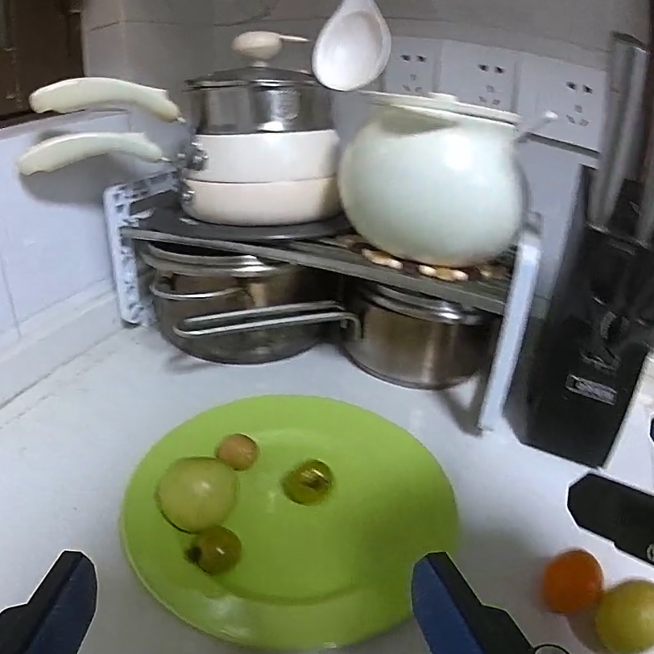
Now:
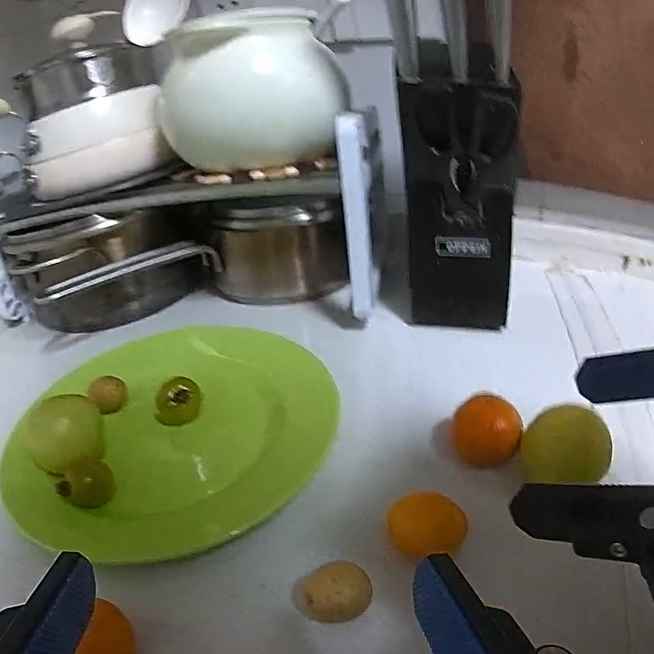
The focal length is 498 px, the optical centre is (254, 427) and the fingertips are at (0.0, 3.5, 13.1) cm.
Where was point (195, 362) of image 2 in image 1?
[325, 437]
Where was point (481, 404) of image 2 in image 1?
[576, 560]
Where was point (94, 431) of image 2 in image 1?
[230, 499]
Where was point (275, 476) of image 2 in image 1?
[394, 587]
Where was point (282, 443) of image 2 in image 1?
[403, 553]
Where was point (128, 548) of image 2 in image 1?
[248, 627]
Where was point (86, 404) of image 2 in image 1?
[225, 469]
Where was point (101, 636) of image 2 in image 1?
out of view
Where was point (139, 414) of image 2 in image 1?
[268, 481]
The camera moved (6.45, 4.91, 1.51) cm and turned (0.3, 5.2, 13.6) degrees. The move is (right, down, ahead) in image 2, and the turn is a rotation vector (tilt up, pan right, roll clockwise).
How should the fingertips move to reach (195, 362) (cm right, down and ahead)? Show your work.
Match in image 1: (325, 437)
Lens distortion: small
Without the rotation = (325, 437) rotated by (-0.3, -5.2, -13.6) degrees = (280, 428)
Disparity in x = 280 - 195 = 85 px
Pixels from centre = 280 - 254 = 26 px
Depth = (focal length * move right - pixels from centre * move ahead) / disparity = (498 * 6.45 - 26 * 1.51) / 85 = (3212.1 - 39.26) / 85 = 3172.84 / 85 = 37.3 cm
Right of the camera: about -4.5 cm
Down from the camera: about -5.0 cm
From the fingertips = (right, down, depth) - fingertips = (-4.5, -5.0, 37.3) - (0.0, 3.5, 13.1) = (-4.5, -8.5, 24.2) cm
If I closed now, would that point be between the fingertips? no
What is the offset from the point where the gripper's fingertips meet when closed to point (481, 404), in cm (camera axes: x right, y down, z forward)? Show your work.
Match in image 1: (576, 560)
Lens distortion: too large to triangulate
Depth by eye: about 24.8 cm
Right of the camera: about 12.2 cm
Down from the camera: about -1.2 cm
From the fingertips = (right, down, depth) - fingertips = (12.2, -1.2, 24.8) - (0.0, 3.5, 13.1) = (12.2, -4.7, 11.7) cm
If I closed now, would that point be between the fingertips? no
